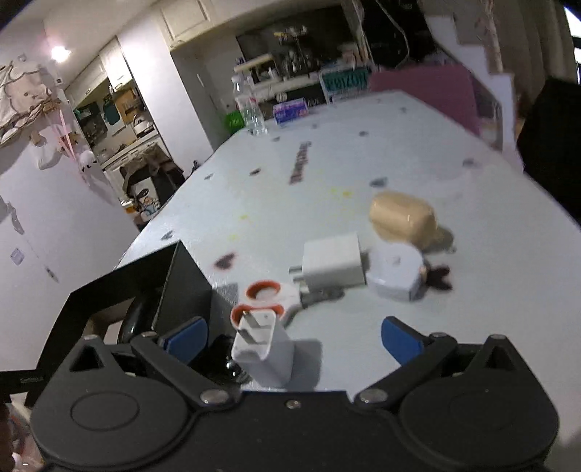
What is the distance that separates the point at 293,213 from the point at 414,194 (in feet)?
0.530

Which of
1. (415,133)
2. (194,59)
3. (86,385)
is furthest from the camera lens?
(194,59)

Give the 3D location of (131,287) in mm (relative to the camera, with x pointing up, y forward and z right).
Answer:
(-41, 274, -194)

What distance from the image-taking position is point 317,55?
1.670m

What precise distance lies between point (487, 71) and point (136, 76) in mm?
2840

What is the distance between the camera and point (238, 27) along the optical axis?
162.4 centimetres

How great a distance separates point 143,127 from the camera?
2.033m

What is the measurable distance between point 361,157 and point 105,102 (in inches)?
131.97

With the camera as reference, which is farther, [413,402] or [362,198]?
[362,198]

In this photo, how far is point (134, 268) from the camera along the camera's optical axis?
26.3 cm

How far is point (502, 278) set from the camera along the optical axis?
180mm

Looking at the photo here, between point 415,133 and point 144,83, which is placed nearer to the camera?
point 415,133

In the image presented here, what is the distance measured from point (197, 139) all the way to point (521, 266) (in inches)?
92.18

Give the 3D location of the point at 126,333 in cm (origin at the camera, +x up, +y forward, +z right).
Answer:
(-8.1, 22.2, -17.0)

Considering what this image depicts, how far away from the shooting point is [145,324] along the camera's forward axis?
228 mm

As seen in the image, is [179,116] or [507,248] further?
[179,116]

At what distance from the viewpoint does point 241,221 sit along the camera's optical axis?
1.300ft

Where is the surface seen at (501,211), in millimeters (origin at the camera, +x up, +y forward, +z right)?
(45, 236, 228)

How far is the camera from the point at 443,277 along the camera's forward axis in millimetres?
205

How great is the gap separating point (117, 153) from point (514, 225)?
10.252ft

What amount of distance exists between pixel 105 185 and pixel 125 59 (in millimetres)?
1442

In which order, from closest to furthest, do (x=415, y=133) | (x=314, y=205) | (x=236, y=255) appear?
(x=236, y=255) → (x=314, y=205) → (x=415, y=133)

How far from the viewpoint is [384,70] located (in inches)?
55.59
